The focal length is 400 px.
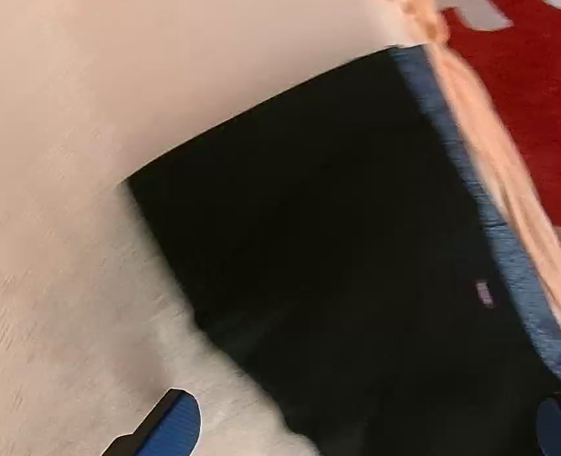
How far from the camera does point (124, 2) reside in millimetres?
130

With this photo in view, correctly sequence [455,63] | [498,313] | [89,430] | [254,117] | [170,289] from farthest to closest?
[455,63] → [498,313] → [254,117] → [170,289] → [89,430]

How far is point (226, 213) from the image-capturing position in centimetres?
14.1

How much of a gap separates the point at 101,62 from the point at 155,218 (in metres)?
0.059

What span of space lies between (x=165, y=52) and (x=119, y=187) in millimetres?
55

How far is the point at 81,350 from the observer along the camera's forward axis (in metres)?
0.107

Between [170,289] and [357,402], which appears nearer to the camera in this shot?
[170,289]

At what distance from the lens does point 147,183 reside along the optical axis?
0.128 meters

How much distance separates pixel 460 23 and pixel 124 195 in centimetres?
22.8

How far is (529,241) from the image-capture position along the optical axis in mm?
287

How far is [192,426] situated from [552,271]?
1.075ft

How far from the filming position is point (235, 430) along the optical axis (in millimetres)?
131

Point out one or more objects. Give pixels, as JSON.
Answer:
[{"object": "black pants", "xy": [356, 281]}, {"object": "cream sheet", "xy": [2, 156]}]

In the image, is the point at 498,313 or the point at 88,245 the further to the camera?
the point at 498,313

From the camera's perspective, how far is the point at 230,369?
0.447ft

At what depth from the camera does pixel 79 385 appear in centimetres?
10.4

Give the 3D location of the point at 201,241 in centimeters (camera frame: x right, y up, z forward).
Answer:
(-2.7, -0.4, 13.6)

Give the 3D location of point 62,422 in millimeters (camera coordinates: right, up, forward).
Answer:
(-68, -53, 98)
